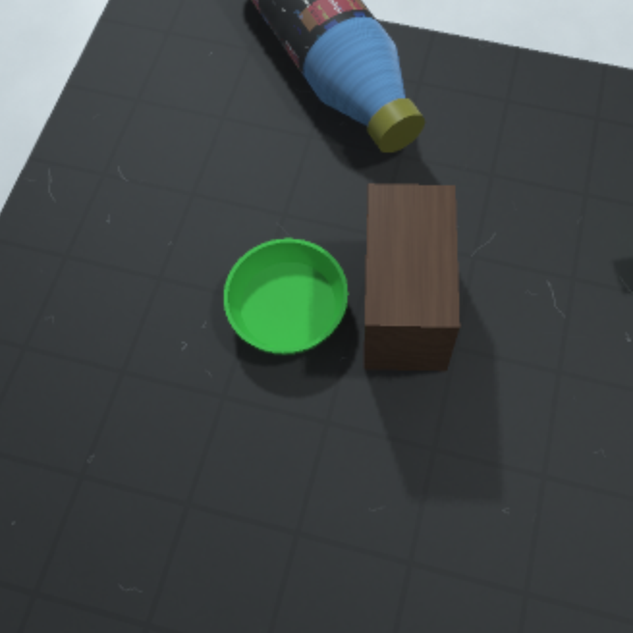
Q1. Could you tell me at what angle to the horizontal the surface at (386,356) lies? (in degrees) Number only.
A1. 90

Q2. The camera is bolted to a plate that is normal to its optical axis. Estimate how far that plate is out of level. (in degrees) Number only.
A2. 22

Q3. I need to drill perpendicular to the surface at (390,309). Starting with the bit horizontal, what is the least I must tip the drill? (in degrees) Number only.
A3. 90

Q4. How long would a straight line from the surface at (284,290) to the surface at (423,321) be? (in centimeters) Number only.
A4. 9.9

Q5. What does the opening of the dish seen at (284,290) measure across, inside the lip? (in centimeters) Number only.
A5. 6.0

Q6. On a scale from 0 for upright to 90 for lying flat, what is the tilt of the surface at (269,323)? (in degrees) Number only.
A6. 90

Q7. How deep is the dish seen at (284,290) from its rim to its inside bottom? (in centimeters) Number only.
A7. 1.4

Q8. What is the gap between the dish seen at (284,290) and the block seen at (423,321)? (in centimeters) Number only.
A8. 0.9

